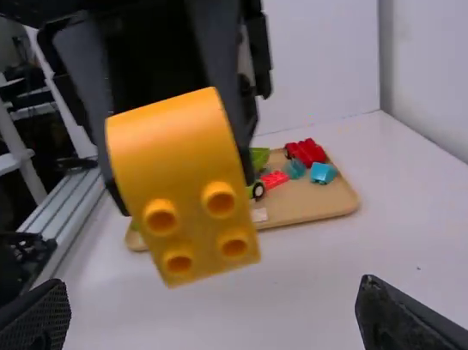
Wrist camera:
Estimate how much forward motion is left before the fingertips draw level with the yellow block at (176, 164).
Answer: 0.7 cm.
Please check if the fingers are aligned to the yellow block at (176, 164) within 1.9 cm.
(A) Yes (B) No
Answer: B
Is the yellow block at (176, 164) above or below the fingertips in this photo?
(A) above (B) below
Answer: A
